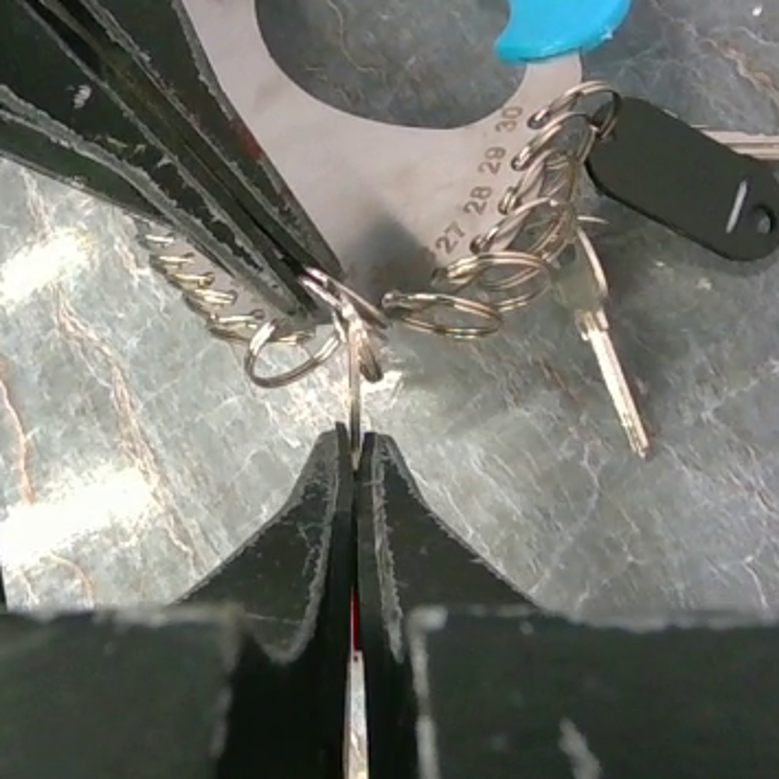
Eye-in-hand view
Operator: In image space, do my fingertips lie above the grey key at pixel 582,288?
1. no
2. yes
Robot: 1
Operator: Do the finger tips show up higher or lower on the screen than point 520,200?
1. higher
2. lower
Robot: 2
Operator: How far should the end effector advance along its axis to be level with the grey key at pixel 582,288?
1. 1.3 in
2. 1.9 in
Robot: 2
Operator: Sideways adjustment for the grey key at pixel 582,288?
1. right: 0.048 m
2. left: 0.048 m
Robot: 1
